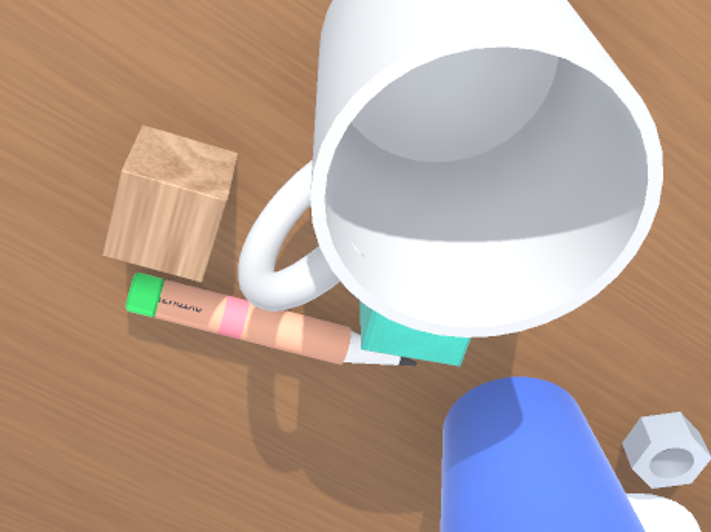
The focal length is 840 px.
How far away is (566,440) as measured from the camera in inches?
11.43

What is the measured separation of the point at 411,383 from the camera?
0.322m

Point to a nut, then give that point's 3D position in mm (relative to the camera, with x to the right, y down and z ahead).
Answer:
(668,461), at (123, 77, 339)

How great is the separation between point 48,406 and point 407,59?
231 mm

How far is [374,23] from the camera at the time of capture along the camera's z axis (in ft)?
0.607

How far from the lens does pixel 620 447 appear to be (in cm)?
34.2

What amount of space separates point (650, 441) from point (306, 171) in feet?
0.571

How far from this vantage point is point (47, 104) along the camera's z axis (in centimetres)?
25.6

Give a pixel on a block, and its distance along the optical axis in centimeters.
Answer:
(170,204), 24.1 centimeters

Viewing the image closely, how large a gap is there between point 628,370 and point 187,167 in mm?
181

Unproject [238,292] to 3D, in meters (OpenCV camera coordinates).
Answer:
(-0.041, 0.009, 0.297)

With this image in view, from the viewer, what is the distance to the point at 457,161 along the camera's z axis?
10.41 inches

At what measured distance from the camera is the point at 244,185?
27.3cm

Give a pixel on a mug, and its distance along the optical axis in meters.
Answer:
(461, 148), 0.263 meters

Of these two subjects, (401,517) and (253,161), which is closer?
(253,161)

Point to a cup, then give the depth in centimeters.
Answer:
[539, 515], 25.8 centimeters

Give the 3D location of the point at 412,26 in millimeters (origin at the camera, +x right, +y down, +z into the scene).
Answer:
(11, -48, 170)

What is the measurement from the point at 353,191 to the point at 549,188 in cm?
5.2

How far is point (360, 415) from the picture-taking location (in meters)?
0.331

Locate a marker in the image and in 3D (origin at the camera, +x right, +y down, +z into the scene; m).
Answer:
(250, 323), at (-0.036, 0.020, 0.289)
